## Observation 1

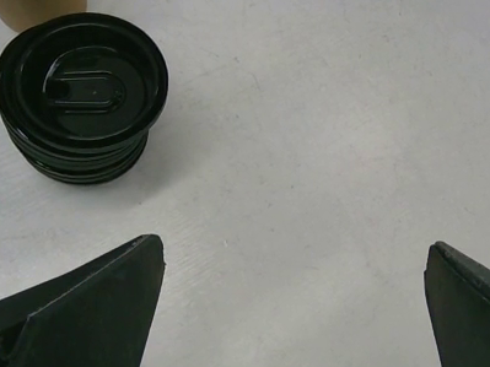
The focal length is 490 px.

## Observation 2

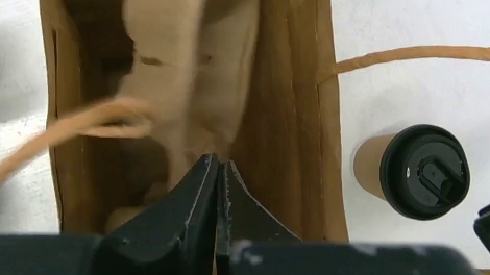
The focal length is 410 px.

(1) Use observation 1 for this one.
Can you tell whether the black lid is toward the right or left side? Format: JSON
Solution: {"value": "left"}
